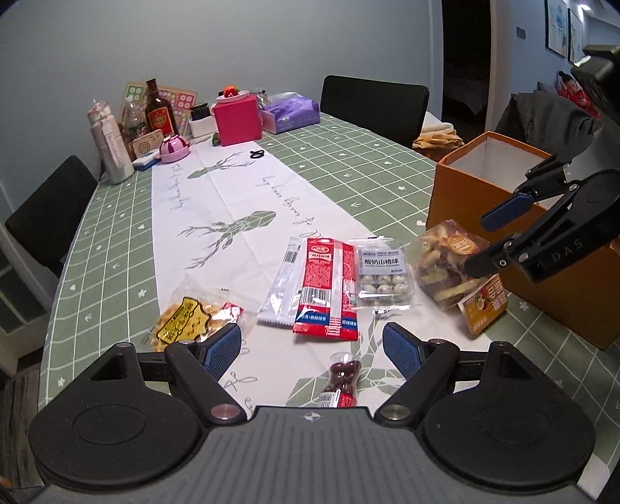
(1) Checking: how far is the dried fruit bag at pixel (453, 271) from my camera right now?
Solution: Around 268 mm
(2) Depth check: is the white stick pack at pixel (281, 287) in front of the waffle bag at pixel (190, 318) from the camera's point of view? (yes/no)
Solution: No
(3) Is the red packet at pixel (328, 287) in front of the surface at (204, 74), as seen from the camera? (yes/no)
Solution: Yes
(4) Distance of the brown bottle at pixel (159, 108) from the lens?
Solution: Around 786 mm
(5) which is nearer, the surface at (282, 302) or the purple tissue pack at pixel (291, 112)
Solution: The surface at (282, 302)
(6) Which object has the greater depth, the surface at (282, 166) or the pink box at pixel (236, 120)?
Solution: The pink box at pixel (236, 120)
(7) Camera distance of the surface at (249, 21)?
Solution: Around 760 mm
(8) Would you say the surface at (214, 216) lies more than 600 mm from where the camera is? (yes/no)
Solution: No
